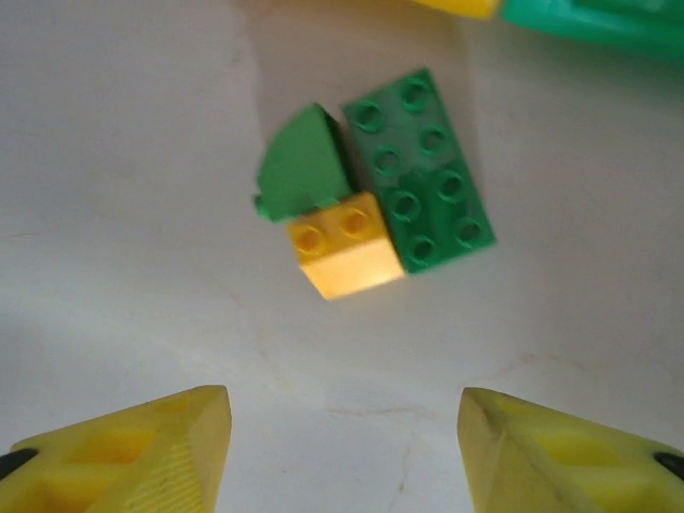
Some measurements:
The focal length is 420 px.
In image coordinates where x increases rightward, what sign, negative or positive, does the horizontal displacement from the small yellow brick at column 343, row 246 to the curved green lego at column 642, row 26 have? positive
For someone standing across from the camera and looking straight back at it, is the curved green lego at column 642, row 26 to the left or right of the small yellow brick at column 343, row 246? left
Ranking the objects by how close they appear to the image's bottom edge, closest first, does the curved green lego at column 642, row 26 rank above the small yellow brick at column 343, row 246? no
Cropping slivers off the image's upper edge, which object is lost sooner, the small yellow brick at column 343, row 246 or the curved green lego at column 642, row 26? the curved green lego
